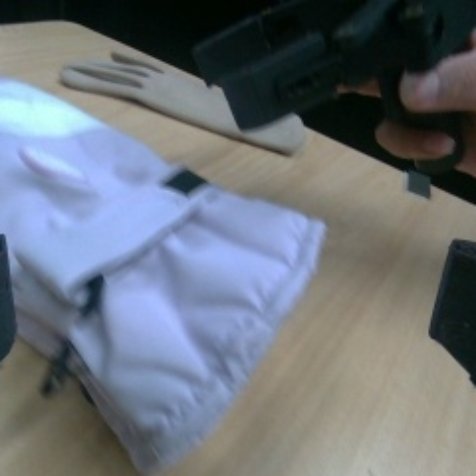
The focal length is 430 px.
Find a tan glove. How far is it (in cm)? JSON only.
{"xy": [127, 78], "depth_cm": 42.2}
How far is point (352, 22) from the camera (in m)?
0.157
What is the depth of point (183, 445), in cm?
13.2
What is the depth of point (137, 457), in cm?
14.2
